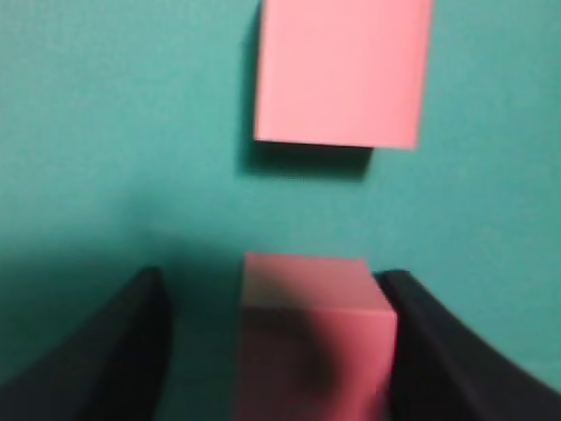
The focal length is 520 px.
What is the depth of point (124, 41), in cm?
12.2
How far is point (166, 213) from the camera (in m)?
0.127
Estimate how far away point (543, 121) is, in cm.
12.7
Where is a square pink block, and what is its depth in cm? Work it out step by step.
Pixel: (343, 55)
Opposite edges: (260, 52), (425, 64)
Span in pixels = √((425 − 260)² + (64 − 52)²) = 165 px
Actual span ≈ 3.0 cm
Depth = focal length × actual span ÷ span in pixels = 520 × 3.0 ÷ 165 = 9.5 cm
